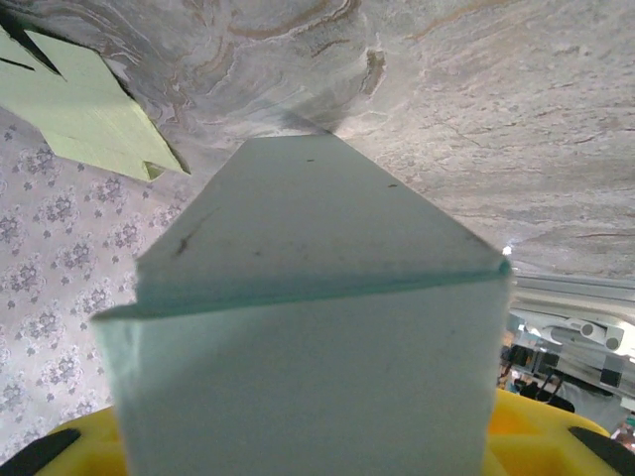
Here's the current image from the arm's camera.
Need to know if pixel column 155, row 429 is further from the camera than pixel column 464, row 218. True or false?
False.
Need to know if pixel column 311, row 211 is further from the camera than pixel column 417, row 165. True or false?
False.
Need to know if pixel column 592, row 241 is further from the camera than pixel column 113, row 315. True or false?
True.
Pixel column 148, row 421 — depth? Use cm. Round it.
5 cm.
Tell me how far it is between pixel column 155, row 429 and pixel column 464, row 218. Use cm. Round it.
Roughly 20 cm.
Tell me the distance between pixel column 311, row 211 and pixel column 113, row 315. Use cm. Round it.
My estimate is 4 cm.
